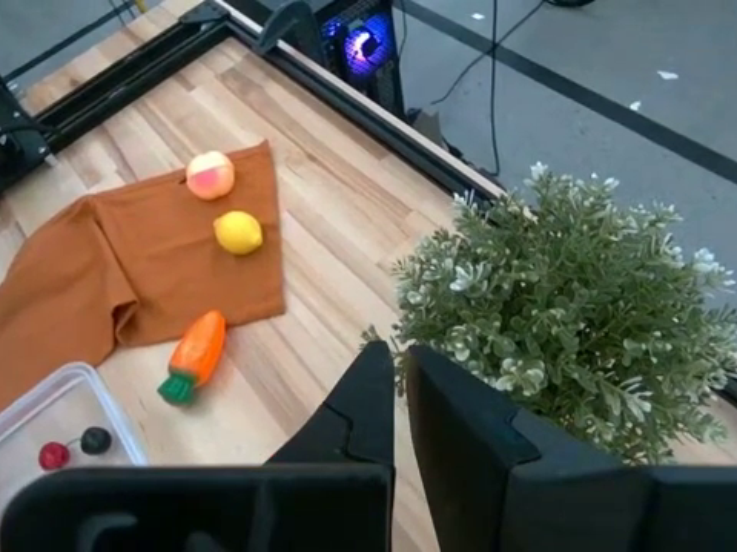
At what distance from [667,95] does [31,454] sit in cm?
185.0

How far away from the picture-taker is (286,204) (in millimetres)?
554

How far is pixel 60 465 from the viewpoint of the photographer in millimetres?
425

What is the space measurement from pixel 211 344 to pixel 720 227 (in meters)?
1.43

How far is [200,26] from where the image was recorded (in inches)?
28.45

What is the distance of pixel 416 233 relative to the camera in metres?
0.51

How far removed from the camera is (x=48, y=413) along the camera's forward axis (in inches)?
18.39

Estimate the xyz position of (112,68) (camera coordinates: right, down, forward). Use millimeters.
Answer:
(-369, -300, 701)

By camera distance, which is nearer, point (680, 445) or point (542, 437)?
point (542, 437)

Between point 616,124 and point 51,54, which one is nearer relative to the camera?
point 616,124

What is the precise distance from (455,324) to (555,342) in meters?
0.05

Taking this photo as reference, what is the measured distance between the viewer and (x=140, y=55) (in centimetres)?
70.6

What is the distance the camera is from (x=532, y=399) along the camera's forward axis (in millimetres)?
253

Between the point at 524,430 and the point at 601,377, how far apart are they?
19.3 cm

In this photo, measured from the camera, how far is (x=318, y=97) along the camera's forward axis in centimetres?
63.1

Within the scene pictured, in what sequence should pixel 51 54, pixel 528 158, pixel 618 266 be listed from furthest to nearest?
pixel 51 54, pixel 528 158, pixel 618 266

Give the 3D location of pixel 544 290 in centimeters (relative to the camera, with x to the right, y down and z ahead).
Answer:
(8.4, 0.7, 24.6)

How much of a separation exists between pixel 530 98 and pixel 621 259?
5.299 feet

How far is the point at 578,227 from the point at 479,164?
1389 millimetres

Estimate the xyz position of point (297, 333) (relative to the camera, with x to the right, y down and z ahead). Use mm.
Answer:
(-69, 55, 474)

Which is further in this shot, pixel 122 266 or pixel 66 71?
pixel 66 71

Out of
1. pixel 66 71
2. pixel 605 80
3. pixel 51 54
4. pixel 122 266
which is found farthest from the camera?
pixel 51 54

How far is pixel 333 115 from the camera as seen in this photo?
0.61m
